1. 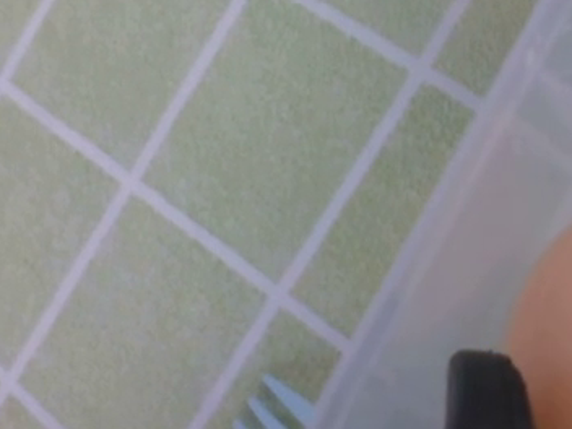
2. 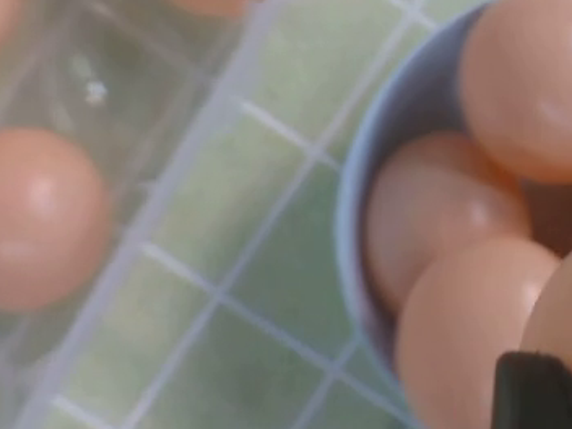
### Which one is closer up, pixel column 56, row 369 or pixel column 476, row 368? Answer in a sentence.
Comparing how far pixel column 56, row 369 and pixel column 476, row 368 are from the camera, the nearer is pixel column 476, row 368.

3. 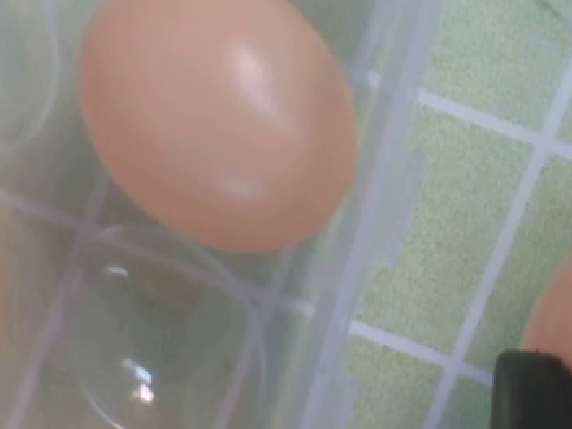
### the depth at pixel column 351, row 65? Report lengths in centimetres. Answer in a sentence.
The z-distance from the camera to pixel column 351, row 65 is 19.0 cm.

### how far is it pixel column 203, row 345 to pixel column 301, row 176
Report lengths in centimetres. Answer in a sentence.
The actual distance between pixel column 203, row 345 and pixel column 301, row 176 is close to 5.7 cm.

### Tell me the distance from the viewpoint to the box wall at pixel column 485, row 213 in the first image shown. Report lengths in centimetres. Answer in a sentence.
From the look of it, the box wall at pixel column 485, row 213 in the first image shown is 16.1 cm from the camera.

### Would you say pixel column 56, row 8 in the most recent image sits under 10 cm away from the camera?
no

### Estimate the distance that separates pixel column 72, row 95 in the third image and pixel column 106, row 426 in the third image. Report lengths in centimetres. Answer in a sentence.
Measured in 3D, the distance from pixel column 72, row 95 in the third image to pixel column 106, row 426 in the third image is 6.7 cm.

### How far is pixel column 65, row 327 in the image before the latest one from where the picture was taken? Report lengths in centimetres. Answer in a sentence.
The camera sees pixel column 65, row 327 in the image before the latest one at a depth of 27.9 cm.

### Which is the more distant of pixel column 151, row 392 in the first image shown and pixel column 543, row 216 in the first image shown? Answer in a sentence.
Checking pixel column 151, row 392 in the first image shown against pixel column 543, row 216 in the first image shown, the farther from the camera turns out to be pixel column 151, row 392 in the first image shown.

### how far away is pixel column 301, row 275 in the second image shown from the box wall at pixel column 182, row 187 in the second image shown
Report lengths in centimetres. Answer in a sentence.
In the real scene, the box wall at pixel column 182, row 187 in the second image shown and pixel column 301, row 275 in the second image shown are separated by 4.2 cm, point to point.

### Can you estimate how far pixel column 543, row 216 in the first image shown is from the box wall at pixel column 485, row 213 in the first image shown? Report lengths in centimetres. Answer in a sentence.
As the crow flies, the box wall at pixel column 485, row 213 in the first image shown to pixel column 543, row 216 in the first image shown is 1.0 cm.

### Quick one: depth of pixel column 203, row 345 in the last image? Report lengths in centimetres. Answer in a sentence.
Pixel column 203, row 345 in the last image is at a depth of 20.0 cm.

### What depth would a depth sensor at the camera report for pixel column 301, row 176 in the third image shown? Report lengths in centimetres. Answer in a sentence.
Pixel column 301, row 176 in the third image shown lies at roughly 15.7 cm from the camera.

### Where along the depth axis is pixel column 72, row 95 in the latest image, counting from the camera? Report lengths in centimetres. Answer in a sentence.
The distance between the lens and pixel column 72, row 95 in the latest image is 19.8 cm.

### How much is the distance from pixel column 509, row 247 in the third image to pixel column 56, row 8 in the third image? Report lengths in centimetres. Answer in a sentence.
distance from pixel column 509, row 247 in the third image to pixel column 56, row 8 in the third image is roughly 10.0 cm

